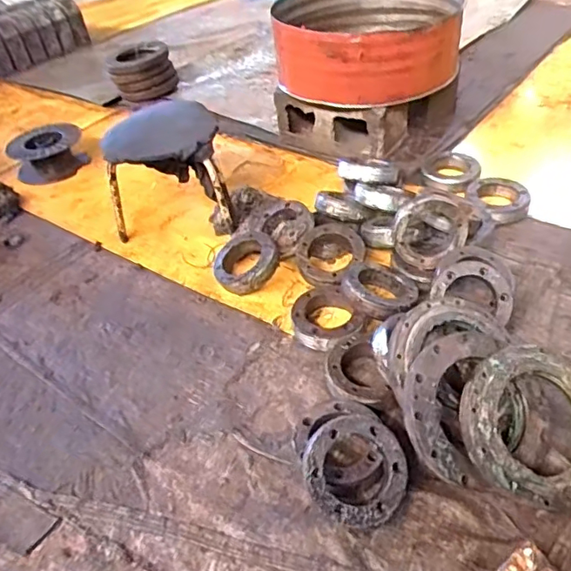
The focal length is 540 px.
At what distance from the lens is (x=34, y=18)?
1.897m

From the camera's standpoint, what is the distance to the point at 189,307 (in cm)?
125.4

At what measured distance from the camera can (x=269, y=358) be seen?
111.5cm

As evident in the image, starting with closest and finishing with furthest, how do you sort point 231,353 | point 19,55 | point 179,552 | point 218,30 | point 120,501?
point 179,552
point 120,501
point 231,353
point 19,55
point 218,30

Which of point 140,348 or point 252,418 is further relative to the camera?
point 140,348

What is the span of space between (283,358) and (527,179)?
846mm

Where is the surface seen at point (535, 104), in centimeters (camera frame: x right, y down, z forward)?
(76.6, -55.3, 165.3)

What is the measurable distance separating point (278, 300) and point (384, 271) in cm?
24.7

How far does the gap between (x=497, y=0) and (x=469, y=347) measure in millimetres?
1765

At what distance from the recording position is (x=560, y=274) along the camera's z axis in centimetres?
115.8

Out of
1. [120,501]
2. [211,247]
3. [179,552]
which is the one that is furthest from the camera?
[211,247]

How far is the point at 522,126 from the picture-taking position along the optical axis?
159.0 cm

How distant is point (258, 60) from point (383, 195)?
3.431ft

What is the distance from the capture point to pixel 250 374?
3.592 ft

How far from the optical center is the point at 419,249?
120.3cm

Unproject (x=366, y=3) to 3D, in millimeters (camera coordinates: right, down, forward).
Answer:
(229, -795, 1521)

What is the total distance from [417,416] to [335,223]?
1.927 ft

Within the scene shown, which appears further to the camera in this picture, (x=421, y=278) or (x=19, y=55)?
(x=19, y=55)

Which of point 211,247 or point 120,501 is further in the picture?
point 211,247

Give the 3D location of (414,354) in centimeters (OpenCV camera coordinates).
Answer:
(21.9, 11.7, 91.4)

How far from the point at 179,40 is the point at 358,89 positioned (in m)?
0.994

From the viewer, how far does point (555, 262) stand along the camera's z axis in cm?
117.9

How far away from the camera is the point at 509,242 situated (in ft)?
4.102
